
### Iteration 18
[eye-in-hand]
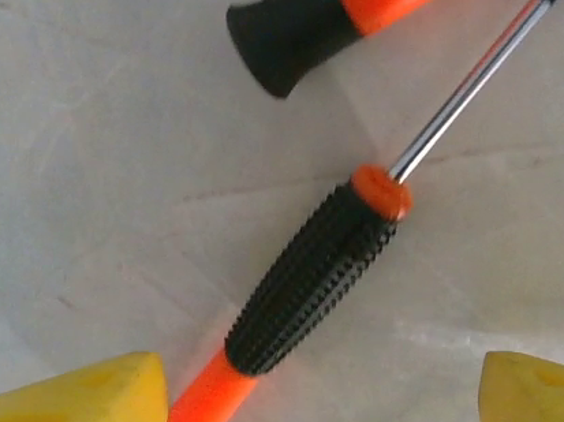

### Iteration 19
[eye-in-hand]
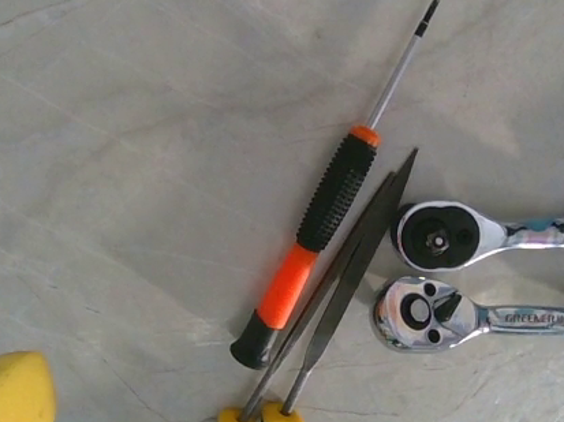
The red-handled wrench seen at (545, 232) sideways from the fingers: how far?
Close to 9cm right.
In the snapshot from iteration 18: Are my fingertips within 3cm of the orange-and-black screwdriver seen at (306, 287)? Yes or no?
Yes
